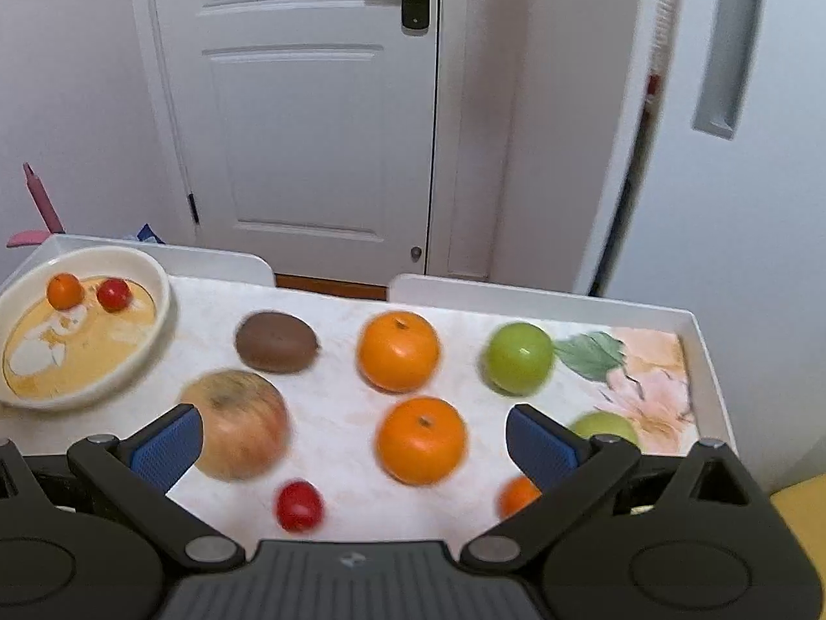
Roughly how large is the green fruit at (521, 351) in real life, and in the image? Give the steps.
Actual span ≈ 5.0 cm
Endpoints: (503, 389), (534, 326)
Span in the image = √((534 − 503)² + (389 − 326)²) = 70 px
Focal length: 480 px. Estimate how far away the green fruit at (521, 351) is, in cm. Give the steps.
Distance = focal length × actual span / span in the image = 480 × 5.0 / 70 = 34.3 cm
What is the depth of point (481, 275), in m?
1.435
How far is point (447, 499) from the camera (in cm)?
28.2
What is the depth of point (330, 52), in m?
1.076
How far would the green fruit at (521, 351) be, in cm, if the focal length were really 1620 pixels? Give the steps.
Distance = focal length × actual span / span in the image = 1620 × 5.0 / 70 = 115.7 cm
